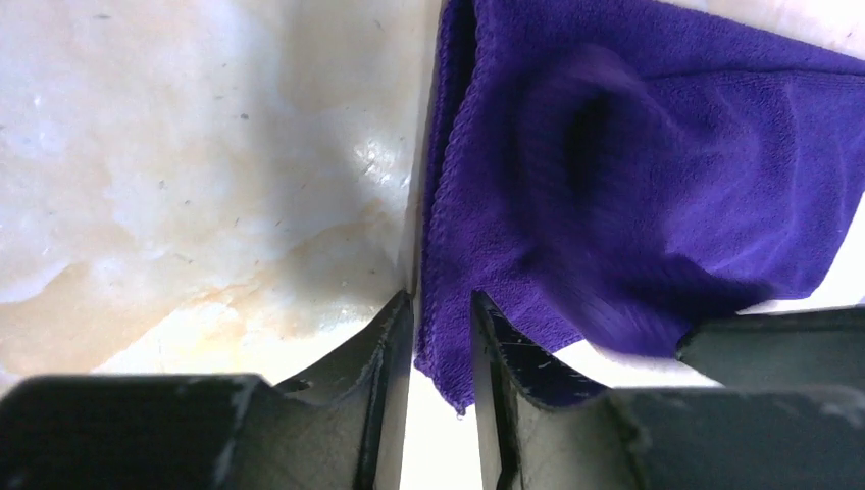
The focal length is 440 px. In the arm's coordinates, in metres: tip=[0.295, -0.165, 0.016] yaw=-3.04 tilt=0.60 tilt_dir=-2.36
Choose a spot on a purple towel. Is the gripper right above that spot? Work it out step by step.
Purple towel: at (647, 174)
Spot straight below the gripper: (435, 297)
Gap right in the image ≈ 0.089 m
Gap up in the image ≈ 0.031 m
Image right, in the arm's axes = (cos(yaw), sin(yaw)) = (cos(-3.04), sin(-3.04)) = (-0.995, -0.101)
Image up, in the arm's axes = (-sin(yaw), cos(yaw)) = (0.101, -0.995)
Move = gap right × image right + gap up × image up = 0.089 × (-0.995, -0.101) + 0.031 × (0.101, -0.995) = (-0.085, -0.040) m
Goal = tip + move = (0.295, -0.165) + (-0.085, -0.040) = (0.210, -0.205) m
Distance to move = √((-0.085)² + (-0.040)²) = 0.094 m
Lined up (within 0.02 m)? 0.094 ≥ 0.02, so no
